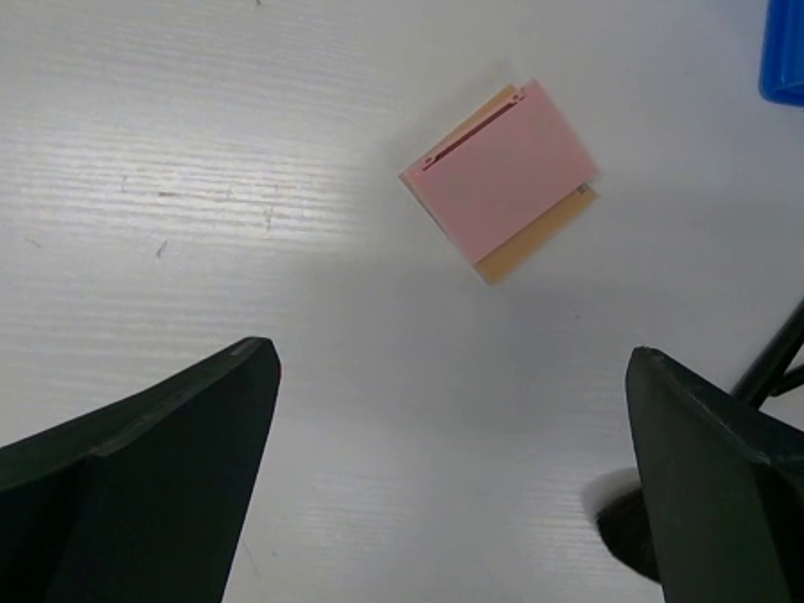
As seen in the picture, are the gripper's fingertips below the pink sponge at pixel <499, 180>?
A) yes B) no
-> A) yes
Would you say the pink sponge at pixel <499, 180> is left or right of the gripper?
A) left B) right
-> B) right
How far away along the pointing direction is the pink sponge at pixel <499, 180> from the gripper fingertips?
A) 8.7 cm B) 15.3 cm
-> B) 15.3 cm
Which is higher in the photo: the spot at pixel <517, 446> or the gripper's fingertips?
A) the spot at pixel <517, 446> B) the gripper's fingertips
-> B) the gripper's fingertips
